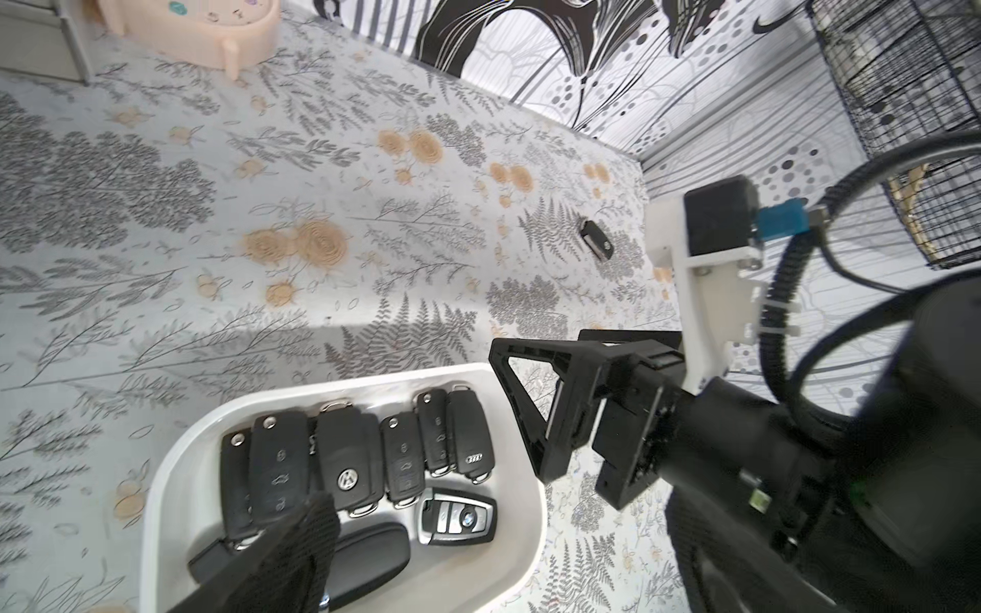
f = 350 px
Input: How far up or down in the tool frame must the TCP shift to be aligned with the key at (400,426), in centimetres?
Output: You'd move 12.6 centimeters down.
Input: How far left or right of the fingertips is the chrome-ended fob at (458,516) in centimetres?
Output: Around 3.3 centimeters to the left.
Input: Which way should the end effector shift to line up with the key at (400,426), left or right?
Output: From what I can see, left.
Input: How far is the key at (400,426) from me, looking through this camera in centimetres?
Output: It's roughly 29.0 centimeters from the lens.
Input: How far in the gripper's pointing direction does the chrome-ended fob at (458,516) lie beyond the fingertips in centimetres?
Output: Approx. 12.9 centimeters.
